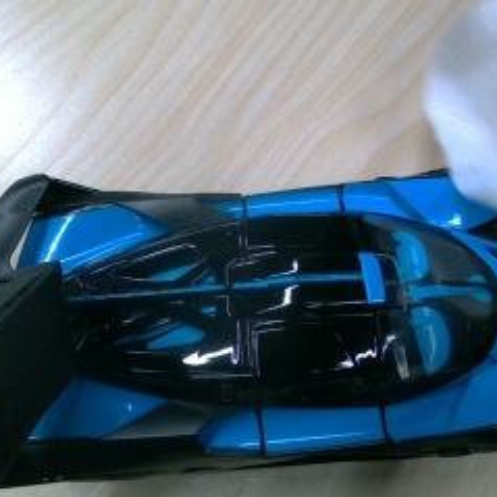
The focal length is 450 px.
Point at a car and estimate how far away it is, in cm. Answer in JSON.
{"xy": [290, 317], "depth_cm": 8.3}
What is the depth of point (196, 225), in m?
0.095
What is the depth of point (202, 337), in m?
0.083
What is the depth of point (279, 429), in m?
0.081
